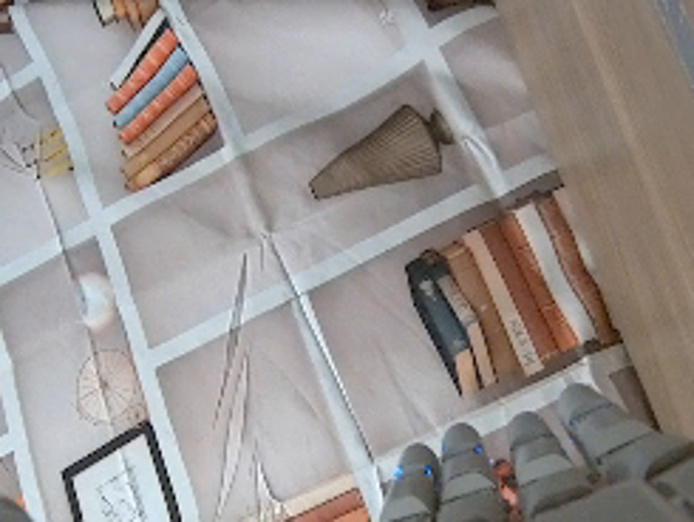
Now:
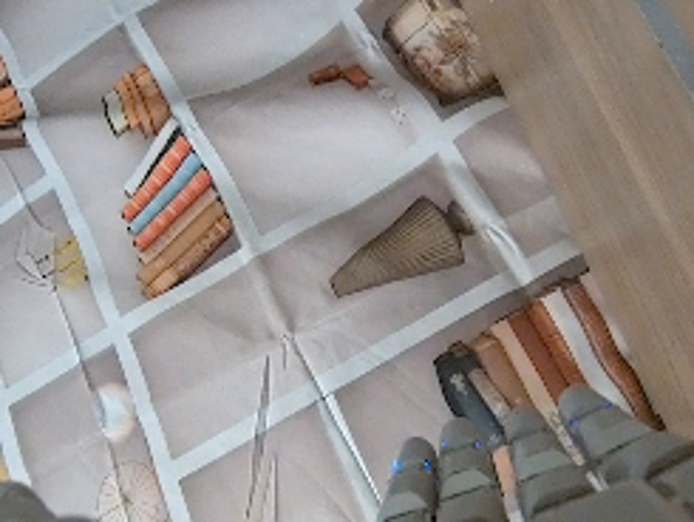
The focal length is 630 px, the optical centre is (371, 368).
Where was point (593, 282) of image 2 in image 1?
[565, 197]
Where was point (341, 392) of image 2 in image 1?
[314, 293]
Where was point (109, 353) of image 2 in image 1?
[90, 243]
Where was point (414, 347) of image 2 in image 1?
[388, 252]
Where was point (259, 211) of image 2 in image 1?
[244, 111]
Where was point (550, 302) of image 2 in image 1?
[523, 214]
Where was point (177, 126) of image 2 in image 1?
[164, 18]
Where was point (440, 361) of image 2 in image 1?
[411, 267]
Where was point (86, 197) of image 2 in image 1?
[72, 87]
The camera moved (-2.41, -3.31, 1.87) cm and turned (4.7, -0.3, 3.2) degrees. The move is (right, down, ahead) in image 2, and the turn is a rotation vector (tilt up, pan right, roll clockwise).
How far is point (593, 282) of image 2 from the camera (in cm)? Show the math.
Match in image 1: (565, 197)
Lens distortion: small, but non-square pixels can throw off triangulation
Depth by eye ≈ 53.0 cm
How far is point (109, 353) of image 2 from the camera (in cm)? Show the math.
Match in image 1: (90, 243)
Lens distortion: small, but non-square pixels can throw off triangulation
Depth by eye ≈ 61.4 cm
